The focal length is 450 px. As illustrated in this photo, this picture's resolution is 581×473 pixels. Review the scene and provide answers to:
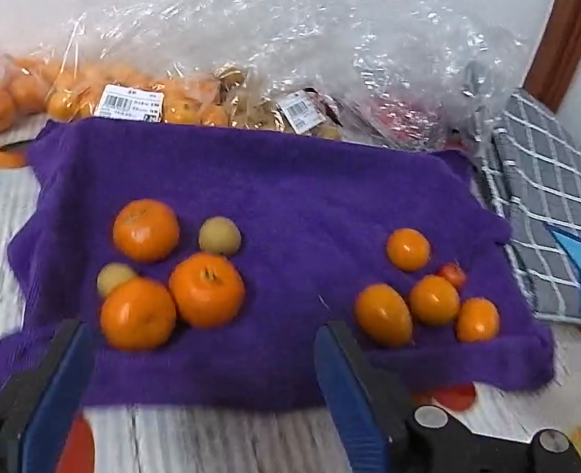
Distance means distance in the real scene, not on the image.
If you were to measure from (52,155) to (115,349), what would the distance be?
165mm

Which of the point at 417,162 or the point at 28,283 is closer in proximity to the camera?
the point at 28,283

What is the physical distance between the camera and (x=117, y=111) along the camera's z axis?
0.362 meters

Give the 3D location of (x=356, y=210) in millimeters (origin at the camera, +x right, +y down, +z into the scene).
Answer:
(57, -21, 381)

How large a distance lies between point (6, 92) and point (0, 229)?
153 millimetres

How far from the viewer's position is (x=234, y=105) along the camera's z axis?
15.99 inches

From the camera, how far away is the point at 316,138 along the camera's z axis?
0.382 meters

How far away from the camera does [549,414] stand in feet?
0.934

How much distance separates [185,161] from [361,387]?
0.947 feet

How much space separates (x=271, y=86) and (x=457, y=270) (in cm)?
23.6

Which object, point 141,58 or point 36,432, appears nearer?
point 36,432

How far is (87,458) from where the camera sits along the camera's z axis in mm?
187

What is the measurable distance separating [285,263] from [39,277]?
0.541 feet

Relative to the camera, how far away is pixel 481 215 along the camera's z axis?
1.188ft

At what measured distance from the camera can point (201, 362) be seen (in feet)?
0.679

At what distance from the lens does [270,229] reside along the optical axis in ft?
1.095

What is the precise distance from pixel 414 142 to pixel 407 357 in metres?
0.273

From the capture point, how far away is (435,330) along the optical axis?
0.306 m

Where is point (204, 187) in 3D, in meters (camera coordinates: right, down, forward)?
(-0.067, -0.038, 0.346)

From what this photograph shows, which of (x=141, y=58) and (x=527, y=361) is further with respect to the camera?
(x=141, y=58)

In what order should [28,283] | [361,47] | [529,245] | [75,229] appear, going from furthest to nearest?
[361,47]
[529,245]
[75,229]
[28,283]

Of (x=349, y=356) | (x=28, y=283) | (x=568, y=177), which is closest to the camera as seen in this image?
(x=349, y=356)

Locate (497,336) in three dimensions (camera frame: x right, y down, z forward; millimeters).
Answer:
(155, 73, 302)
